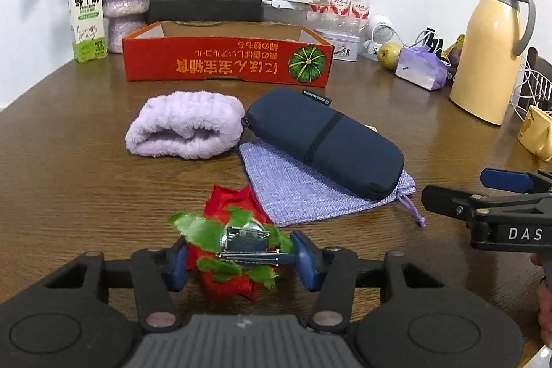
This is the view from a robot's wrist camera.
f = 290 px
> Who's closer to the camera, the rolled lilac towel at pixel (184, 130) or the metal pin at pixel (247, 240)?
Should be the metal pin.
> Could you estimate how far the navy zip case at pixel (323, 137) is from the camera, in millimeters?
216 millimeters, roughly.
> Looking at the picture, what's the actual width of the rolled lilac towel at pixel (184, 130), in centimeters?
I'd estimate 6.1 centimeters.
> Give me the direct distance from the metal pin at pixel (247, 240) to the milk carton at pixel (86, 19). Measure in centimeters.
About 62.2 centimeters.
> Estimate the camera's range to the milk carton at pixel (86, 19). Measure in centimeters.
Close to 49.4 centimeters.
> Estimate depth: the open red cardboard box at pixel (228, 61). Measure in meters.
Maybe 0.401 meters.
